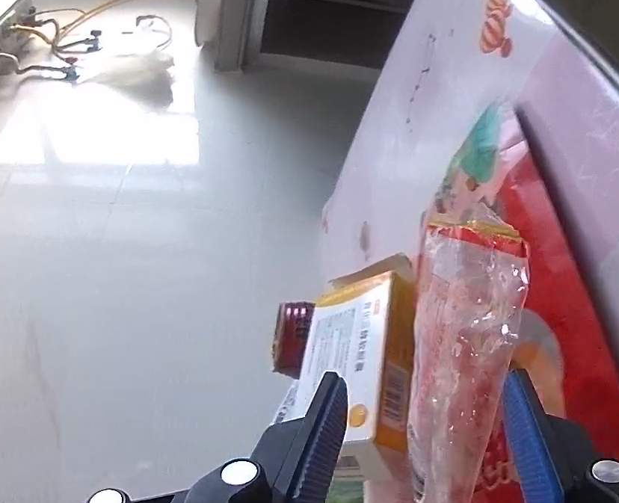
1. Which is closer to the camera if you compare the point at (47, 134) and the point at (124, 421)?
The point at (124, 421).
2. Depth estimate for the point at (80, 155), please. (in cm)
90.6 centimetres.
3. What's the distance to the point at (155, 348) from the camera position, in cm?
68.5 centimetres.
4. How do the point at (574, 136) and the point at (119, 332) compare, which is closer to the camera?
The point at (574, 136).
